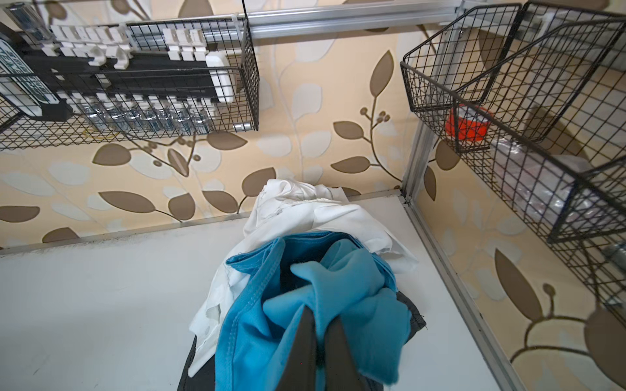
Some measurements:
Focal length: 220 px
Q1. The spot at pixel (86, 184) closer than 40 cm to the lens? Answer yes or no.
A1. no

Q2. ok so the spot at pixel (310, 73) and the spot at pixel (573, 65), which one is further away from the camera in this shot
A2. the spot at pixel (310, 73)

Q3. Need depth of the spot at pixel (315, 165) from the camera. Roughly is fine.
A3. approx. 57 cm

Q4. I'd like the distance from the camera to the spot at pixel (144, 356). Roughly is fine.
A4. approx. 39 cm

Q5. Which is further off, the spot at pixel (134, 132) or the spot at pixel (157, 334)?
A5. the spot at pixel (157, 334)

